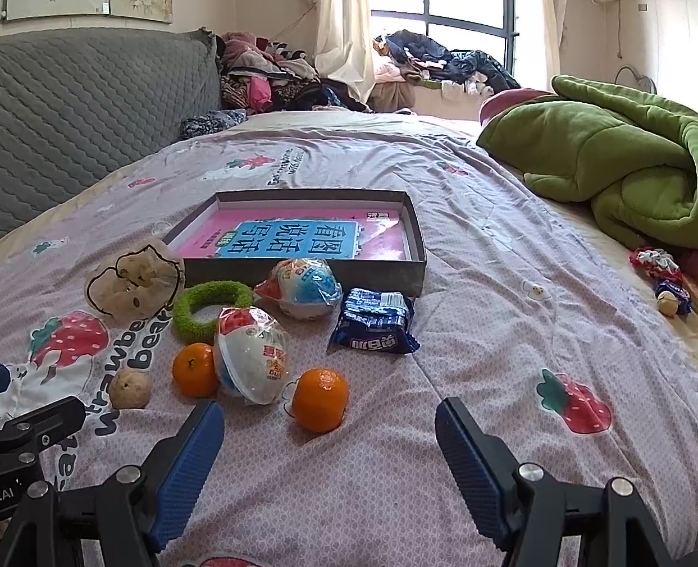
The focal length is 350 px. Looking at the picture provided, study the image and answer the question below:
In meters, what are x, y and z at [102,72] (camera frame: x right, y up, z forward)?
(-0.808, 0.741, 0.775)

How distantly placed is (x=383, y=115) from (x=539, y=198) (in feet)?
3.80

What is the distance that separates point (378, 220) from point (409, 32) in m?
3.23

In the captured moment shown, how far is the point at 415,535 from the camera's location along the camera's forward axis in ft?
0.48

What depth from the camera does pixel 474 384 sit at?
231 mm

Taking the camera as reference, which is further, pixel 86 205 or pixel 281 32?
pixel 281 32

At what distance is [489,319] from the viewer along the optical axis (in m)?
0.29

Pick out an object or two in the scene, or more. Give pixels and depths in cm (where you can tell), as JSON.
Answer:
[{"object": "grey box", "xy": [417, 234], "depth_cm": 38.7}, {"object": "cream scrunchie", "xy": [135, 280], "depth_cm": 29.9}, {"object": "green ring", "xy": [209, 308]}, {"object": "blue snack packet", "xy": [373, 327], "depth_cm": 25.2}, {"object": "walnut", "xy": [131, 388], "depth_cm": 20.2}, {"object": "grey quilted headboard", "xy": [27, 110]}]

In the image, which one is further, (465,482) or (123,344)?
(123,344)

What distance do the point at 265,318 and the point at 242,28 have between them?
303.5 centimetres

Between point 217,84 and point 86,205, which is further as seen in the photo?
point 217,84

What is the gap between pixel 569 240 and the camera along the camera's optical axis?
0.45 m

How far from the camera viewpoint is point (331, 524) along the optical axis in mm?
150

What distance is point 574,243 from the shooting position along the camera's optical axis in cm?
44.2

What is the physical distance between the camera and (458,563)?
12.9 centimetres

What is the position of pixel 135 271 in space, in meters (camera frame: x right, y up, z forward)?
(-0.211, 0.016, 0.296)

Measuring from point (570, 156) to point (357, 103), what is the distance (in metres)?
1.99

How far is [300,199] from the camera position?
1.696 ft
